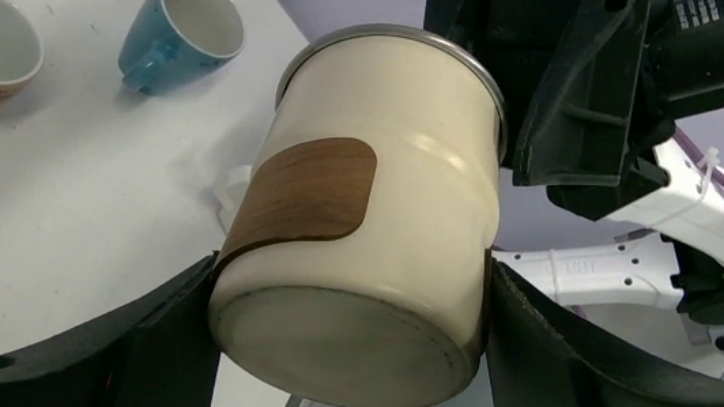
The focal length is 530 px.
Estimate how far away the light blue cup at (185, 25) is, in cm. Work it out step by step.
Physical span: about 11.2 cm
Endpoints: (119, 59), (232, 2)
Span in pixels = sqrt((232 - 119)^2 + (59 - 2)^2) = 127 px
Distance = focal length * physical span / span in pixels = 530 * 11.2 / 127 = 46.7 cm
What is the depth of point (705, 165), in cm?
38.3
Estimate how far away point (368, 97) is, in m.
0.132
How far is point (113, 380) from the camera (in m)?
0.083
